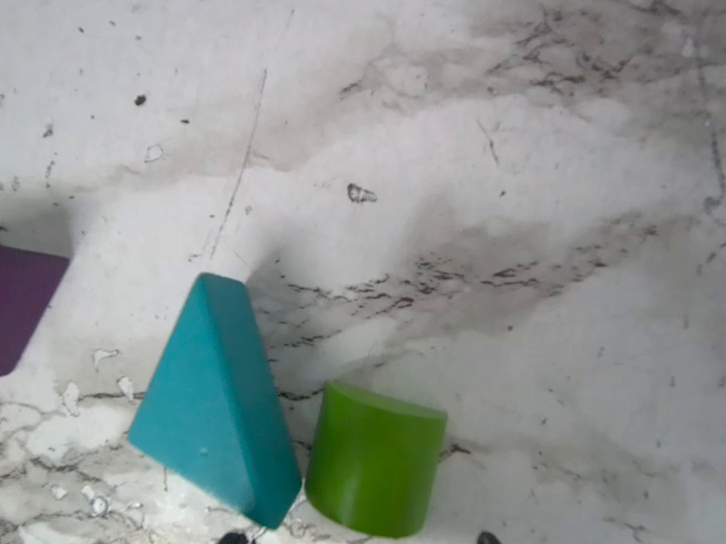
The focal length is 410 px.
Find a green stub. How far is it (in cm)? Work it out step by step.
Pixel: (381, 437)
Edge pixels: (313, 449), (434, 476)
Size in pixels = sqrt((434 - 313)^2 + (476 - 449)^2) = 124 px
True size ≈ 3.3 cm
Depth = focal length * true size / size in pixels = 410 * 3.3 / 124 = 10.9 cm
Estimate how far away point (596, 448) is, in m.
0.114
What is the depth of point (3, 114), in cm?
13.1
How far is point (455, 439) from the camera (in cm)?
11.8
